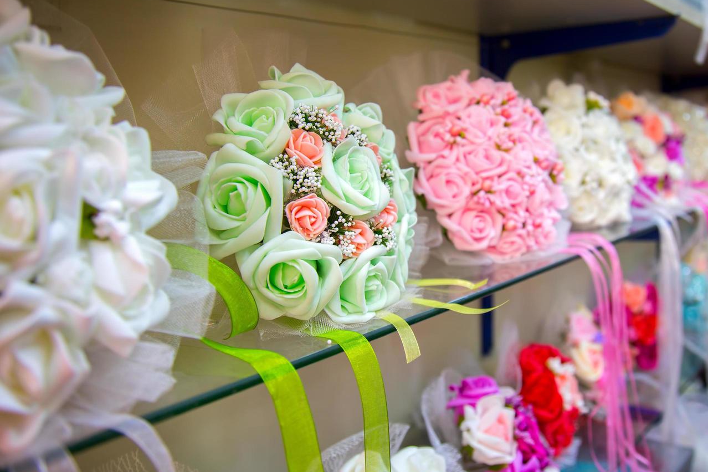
Input: Work out whether the green satin ribbon located at x=453, y=306 or the metal shelf bracket located at x=565, y=40 is the more distant one.
Output: the metal shelf bracket
Input: Does the white foam rose located at x=128, y=288 fall at a range of less than 77cm from the camera?
Output: yes
Input: Estimate the distance that separates the white foam rose located at x=128, y=288 and the metal shelf bracket located at x=565, y=40.
Output: 73.8cm
Input: Give me the depth of the surface at x=426, y=32.
Output: 105.7cm
